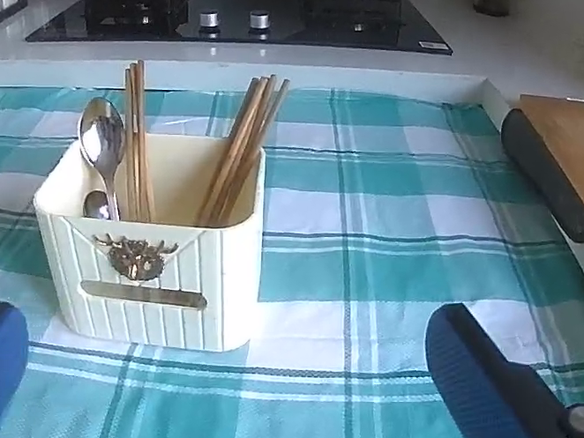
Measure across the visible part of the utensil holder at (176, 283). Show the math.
Actual span ≈ 15.6 cm
Edge pixels: (42, 234), (261, 247)
Span in pixels = √((261 - 42)² + (247 - 234)²) = 219 px
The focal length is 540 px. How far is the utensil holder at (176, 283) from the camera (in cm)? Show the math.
Distance = focal length · actual span / span in pixels = 540 · 15.6 / 219 = 38.5 cm
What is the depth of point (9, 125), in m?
0.748
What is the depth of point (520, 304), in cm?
42.8
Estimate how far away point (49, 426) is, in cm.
33.9
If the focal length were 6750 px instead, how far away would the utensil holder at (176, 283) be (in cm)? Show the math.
Distance = focal length · actual span / span in pixels = 6750 · 15.6 / 219 = 480.8 cm
